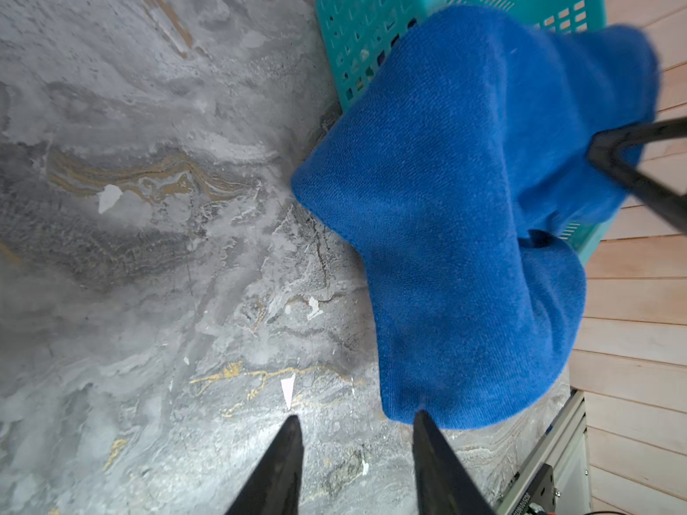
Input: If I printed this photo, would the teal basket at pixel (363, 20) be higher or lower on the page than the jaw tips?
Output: In the photo, the teal basket at pixel (363, 20) appears higher than the jaw tips.
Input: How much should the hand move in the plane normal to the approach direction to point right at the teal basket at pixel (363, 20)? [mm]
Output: Shift 7 millimetres to the right and 128 millimetres up.
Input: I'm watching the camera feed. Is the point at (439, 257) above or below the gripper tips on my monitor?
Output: The point at (439, 257) appears above the gripper tips in the shot.
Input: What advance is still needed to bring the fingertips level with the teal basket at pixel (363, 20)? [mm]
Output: 143 millimetres in the pointing direction.
